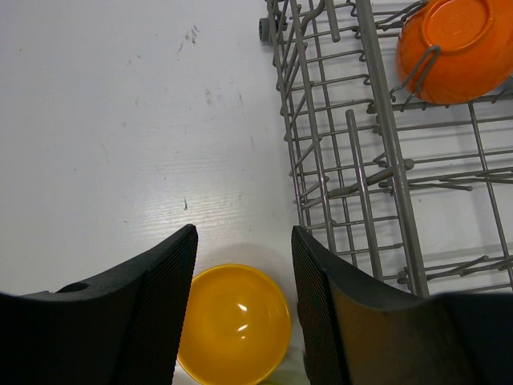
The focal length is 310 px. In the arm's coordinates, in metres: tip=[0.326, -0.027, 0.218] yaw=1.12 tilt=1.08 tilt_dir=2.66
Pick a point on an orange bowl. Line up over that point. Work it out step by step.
Orange bowl: pixel (470, 31)
Going straight down, the gripper lands at: (239, 246)
Offset right in the image: about 0.199 m
Offset up in the image: about 0.186 m
Image right, in the arm's axes = (cos(yaw), sin(yaw)) = (cos(1.12), sin(1.12)) = (0.436, 0.900)
Image up, in the arm's axes = (-sin(yaw), cos(yaw)) = (-0.900, 0.436)
Move = offset right * image right + offset up * image up = 0.199 * (0.436, 0.900) + 0.186 * (-0.900, 0.436) = (-0.081, 0.260) m
Goal = tip + move = (0.326, -0.027) + (-0.081, 0.260) = (0.245, 0.233) m
Distance to move = sqrt((-0.081)^2 + 0.260^2) = 0.272 m
Lined up to begin with (within 0.02 m)? 0.272 >= 0.02, so no
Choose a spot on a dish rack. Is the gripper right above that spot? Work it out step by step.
Dish rack: pixel (401, 178)
Going straight down, the gripper lands at: (239, 246)
Offset right in the image: about 0.066 m
Offset up in the image: about 0.022 m
Image right, in the arm's axes = (cos(yaw), sin(yaw)) = (cos(1.12), sin(1.12)) = (0.436, 0.900)
Image up, in the arm's axes = (-sin(yaw), cos(yaw)) = (-0.900, 0.436)
Move = offset right * image right + offset up * image up = 0.066 * (0.436, 0.900) + 0.022 * (-0.900, 0.436) = (0.009, 0.069) m
Goal = tip + move = (0.326, -0.027) + (0.009, 0.069) = (0.335, 0.042) m
Distance to move = sqrt(0.009^2 + 0.069^2) = 0.070 m
Lined up (within 0.02 m)? 0.070 >= 0.02, so no
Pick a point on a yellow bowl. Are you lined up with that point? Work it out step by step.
Yellow bowl: pixel (237, 326)
Going straight down, the gripper lands at: (239, 246)
Offset right in the image: about 0.000 m
Offset up in the image: about -0.082 m
Image right, in the arm's axes = (cos(yaw), sin(yaw)) = (cos(1.12), sin(1.12)) = (0.436, 0.900)
Image up, in the arm's axes = (-sin(yaw), cos(yaw)) = (-0.900, 0.436)
Move = offset right * image right + offset up * image up = 0.000 * (0.436, 0.900) + (-0.082) * (-0.900, 0.436) = (0.074, -0.036) m
Goal = tip + move = (0.326, -0.027) + (0.074, -0.036) = (0.400, -0.063) m
Distance to move = sqrt(0.074^2 + (-0.036)^2) = 0.082 m
Lined up (within 0.02 m)? 0.082 >= 0.02, so no
